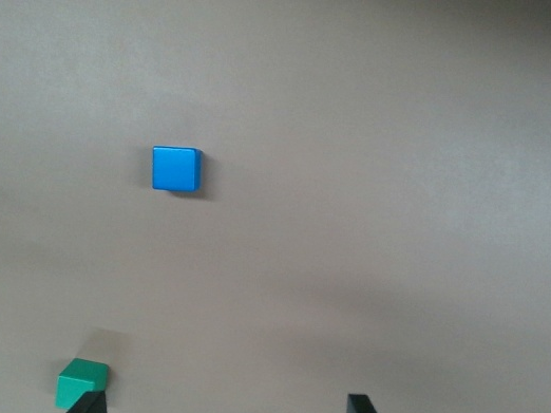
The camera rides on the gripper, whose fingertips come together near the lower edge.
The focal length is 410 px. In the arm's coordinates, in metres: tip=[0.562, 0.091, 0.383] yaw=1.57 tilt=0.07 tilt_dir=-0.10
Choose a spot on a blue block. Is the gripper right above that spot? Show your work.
Blue block: pixel (176, 166)
Going straight down, the gripper lands at: (248, 246)
Offset right in the image ~ -0.082 m
Offset up in the image ~ 0.105 m
Image right, in the arm's axes = (cos(yaw), sin(yaw)) = (cos(1.57), sin(1.57)) = (0.001, 1.000)
Image up, in the arm's axes = (-sin(yaw), cos(yaw)) = (-1.000, 0.001)
Move = offset right * image right + offset up * image up = -0.082 * (0.001, 1.000) + 0.105 * (-1.000, 0.001) = (-0.105, -0.082) m
Goal = tip + move = (0.562, 0.091) + (-0.105, -0.082) = (0.457, 0.009) m
Distance to move = sqrt((-0.105)**2 + (-0.082)**2) = 0.133 m
Lined up (within 0.02 m)? 0.133 >= 0.02, so no
